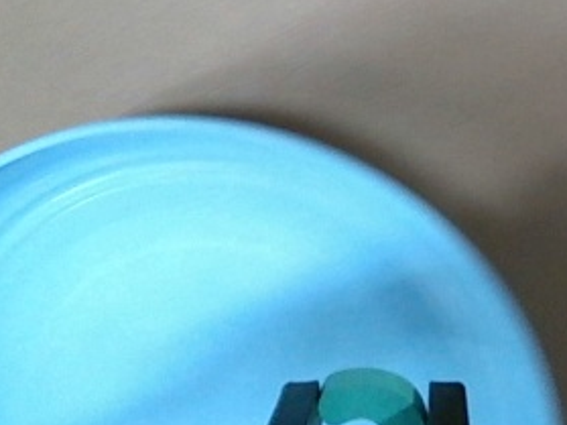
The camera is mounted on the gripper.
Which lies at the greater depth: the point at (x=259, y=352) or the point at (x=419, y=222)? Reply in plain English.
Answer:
It would be the point at (x=259, y=352).
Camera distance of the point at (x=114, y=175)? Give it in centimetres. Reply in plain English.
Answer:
I'd estimate 23cm.
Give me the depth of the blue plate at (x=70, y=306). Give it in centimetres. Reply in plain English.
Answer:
Roughly 24cm from the viewpoint.
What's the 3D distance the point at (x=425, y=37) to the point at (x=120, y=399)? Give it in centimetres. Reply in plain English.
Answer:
Approximately 14cm.
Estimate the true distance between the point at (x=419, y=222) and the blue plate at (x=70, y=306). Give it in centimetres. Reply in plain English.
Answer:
Estimated: 11cm.
